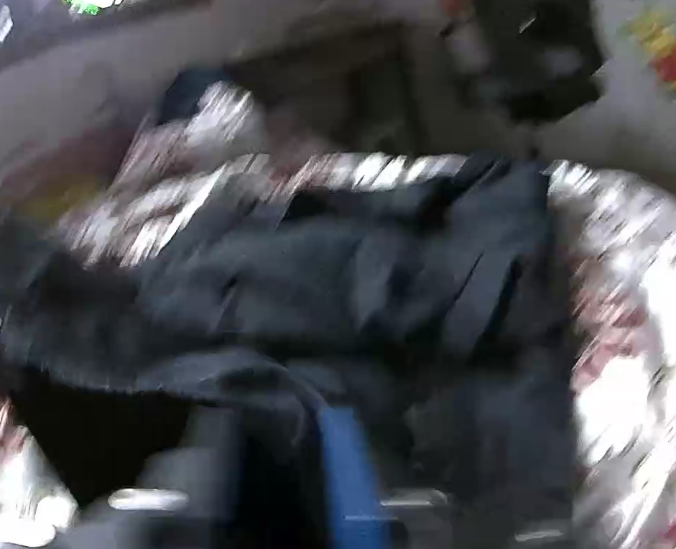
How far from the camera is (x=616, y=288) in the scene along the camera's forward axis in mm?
364

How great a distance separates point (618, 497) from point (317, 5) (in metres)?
2.10

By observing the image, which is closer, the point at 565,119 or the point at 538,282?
the point at 538,282

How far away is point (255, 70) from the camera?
110.4cm

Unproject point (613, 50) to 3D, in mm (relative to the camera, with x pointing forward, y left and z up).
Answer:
(1421, -1199, 954)

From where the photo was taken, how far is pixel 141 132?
1090mm

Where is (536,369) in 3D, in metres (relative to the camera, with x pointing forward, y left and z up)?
(0.303, -0.152, -0.069)

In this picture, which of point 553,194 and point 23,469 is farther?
point 553,194

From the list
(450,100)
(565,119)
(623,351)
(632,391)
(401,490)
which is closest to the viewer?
(401,490)

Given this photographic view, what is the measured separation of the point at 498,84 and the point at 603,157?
3.307ft

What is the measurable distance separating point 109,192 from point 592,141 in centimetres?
192.5

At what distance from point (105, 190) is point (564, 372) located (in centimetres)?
105.9

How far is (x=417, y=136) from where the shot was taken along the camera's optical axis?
86.37 inches

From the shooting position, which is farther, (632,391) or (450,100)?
(450,100)

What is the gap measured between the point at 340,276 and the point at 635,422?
279 millimetres

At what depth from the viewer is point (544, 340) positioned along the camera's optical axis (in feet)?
1.07

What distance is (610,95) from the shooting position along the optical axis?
5.061 ft

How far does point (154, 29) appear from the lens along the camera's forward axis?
3.853ft

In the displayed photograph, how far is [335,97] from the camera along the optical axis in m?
2.04

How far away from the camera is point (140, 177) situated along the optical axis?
0.91 m

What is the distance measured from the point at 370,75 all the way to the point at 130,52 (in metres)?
1.30

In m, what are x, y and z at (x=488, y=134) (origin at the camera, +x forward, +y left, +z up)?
(1.985, -0.746, 0.684)

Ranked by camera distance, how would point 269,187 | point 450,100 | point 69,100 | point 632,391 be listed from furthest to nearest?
point 450,100 → point 69,100 → point 269,187 → point 632,391
